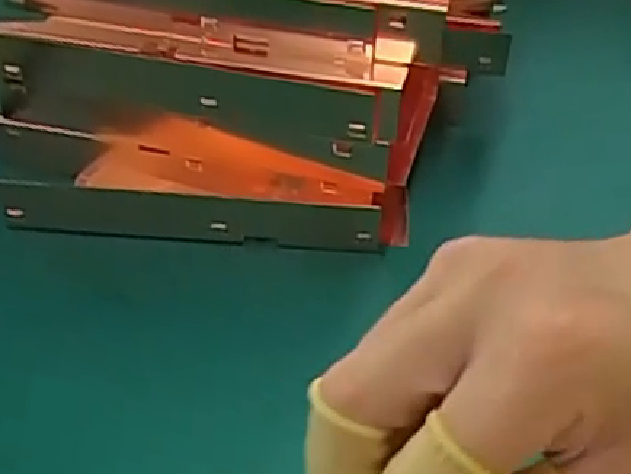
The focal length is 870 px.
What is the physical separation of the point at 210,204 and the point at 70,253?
6.0cm

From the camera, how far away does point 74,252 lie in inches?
13.71

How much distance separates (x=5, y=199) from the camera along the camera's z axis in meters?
0.343

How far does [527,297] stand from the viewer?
0.582 feet

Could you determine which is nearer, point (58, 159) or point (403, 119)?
point (403, 119)

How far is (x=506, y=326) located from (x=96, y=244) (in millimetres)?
214

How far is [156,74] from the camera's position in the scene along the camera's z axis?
32.4 cm

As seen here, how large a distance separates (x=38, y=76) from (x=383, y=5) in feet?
0.453

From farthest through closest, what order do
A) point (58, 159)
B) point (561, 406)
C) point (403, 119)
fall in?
point (58, 159), point (403, 119), point (561, 406)

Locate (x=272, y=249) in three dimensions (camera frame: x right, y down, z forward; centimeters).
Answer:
(-1.7, 0.5, 35.0)

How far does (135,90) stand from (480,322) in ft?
0.655

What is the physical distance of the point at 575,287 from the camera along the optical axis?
181 millimetres

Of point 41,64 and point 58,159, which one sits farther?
point 58,159

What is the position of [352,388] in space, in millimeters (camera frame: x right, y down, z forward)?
(8, 32, 183)

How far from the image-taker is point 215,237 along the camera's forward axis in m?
0.350

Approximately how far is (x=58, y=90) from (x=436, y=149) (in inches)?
6.77

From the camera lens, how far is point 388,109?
1.040 ft

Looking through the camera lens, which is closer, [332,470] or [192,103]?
[332,470]

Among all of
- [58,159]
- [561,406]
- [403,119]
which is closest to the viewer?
[561,406]

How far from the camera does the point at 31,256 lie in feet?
1.132

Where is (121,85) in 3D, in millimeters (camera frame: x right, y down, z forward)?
(-75, -59, 335)

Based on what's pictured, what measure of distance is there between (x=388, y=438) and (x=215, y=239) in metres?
0.180

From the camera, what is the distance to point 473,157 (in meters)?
0.430
